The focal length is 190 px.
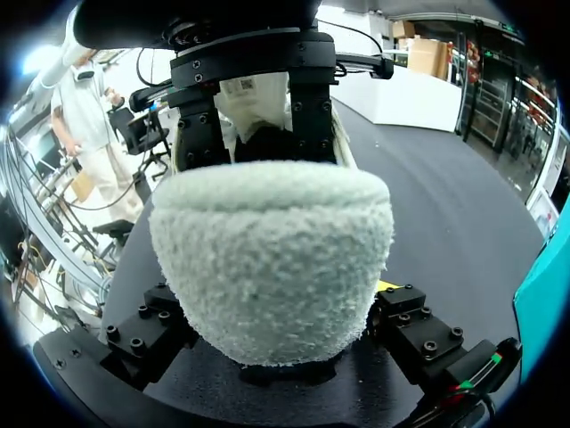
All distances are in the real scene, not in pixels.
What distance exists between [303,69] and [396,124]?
0.395 m

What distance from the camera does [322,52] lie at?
0.208 feet

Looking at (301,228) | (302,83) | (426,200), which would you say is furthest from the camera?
(426,200)

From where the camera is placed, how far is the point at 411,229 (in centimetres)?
14.7

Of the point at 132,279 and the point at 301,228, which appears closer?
the point at 301,228

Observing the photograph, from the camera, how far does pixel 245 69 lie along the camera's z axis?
0.067m

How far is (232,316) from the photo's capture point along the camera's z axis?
4.5 cm

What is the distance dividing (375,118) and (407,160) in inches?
6.49

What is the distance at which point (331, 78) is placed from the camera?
7.3 centimetres

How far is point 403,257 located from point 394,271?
17 mm

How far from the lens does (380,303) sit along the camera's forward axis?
69mm

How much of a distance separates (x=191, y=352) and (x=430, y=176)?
1.058 feet

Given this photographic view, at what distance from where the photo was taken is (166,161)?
1.844m

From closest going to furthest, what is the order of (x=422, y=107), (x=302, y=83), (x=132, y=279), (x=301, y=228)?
(x=301, y=228)
(x=302, y=83)
(x=132, y=279)
(x=422, y=107)

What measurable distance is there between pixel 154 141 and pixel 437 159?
2267 mm

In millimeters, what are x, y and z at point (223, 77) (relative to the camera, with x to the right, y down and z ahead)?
(-29, -62, 69)

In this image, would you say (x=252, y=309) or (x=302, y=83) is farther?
(x=302, y=83)

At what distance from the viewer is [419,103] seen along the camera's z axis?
1.000 feet

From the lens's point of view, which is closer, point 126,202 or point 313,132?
point 313,132

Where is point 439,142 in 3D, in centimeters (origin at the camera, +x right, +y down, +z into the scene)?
(34.4, -15.1, 29.6)

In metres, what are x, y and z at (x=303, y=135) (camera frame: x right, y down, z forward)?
(0.009, -0.038, 0.092)

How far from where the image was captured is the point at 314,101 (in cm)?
8.2

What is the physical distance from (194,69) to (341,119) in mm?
367
